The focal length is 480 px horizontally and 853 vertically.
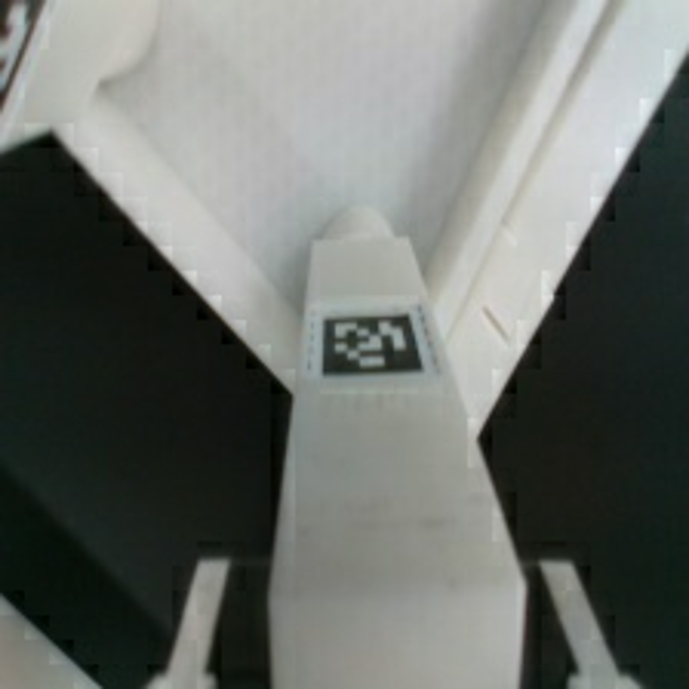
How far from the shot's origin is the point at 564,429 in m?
0.196

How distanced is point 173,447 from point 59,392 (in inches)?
1.81

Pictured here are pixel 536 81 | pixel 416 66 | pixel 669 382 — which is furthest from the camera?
pixel 669 382

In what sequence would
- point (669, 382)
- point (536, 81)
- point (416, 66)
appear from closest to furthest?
point (536, 81) < point (416, 66) < point (669, 382)

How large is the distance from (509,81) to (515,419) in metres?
0.074

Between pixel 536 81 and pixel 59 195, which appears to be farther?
pixel 59 195

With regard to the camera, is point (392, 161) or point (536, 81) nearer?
point (536, 81)

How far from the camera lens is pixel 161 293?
0.187 metres

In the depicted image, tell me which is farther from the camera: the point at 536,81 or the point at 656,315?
the point at 656,315

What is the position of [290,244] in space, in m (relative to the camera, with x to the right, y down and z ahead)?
(-0.022, -0.020, 0.182)

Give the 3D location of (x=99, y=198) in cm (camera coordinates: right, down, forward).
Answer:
(-9.2, -2.9, 18.0)

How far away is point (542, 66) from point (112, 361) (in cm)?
16.6

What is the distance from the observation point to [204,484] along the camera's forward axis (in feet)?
0.665

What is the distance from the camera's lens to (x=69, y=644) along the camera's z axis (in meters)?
0.219

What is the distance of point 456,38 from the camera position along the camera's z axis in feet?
0.550

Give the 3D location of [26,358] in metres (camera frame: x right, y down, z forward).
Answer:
(-0.128, 0.004, 0.192)

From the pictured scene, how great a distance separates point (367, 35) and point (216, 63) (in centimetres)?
5.3

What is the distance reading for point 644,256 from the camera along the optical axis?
0.182 meters

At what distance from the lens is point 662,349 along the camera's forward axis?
18.9cm

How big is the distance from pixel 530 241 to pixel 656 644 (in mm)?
138

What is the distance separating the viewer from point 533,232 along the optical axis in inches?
6.03

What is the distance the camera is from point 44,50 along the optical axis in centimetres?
10.8
